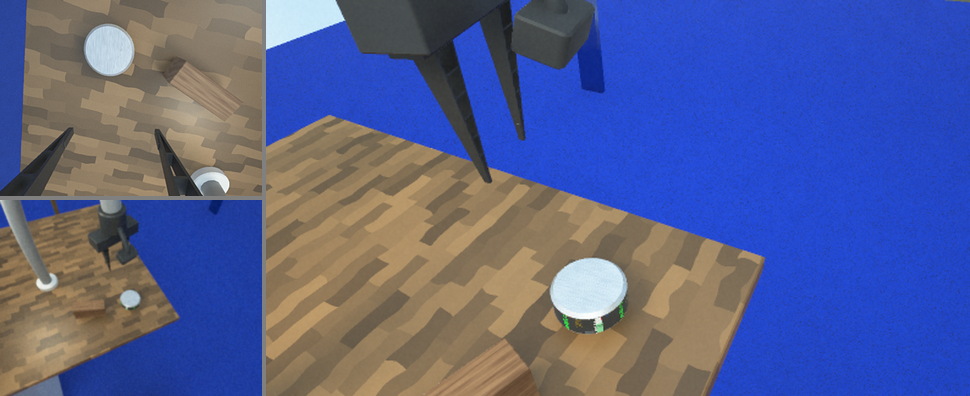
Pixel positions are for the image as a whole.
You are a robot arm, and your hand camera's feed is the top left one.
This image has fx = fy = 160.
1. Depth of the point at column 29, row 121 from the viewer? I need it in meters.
0.358 meters
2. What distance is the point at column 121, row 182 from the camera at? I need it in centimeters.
41.5 centimeters
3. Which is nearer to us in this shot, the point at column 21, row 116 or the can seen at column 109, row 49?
The can seen at column 109, row 49
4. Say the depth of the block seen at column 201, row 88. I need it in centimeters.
26.2 centimeters
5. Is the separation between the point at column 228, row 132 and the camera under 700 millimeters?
Yes
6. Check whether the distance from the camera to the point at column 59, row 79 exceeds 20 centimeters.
Yes
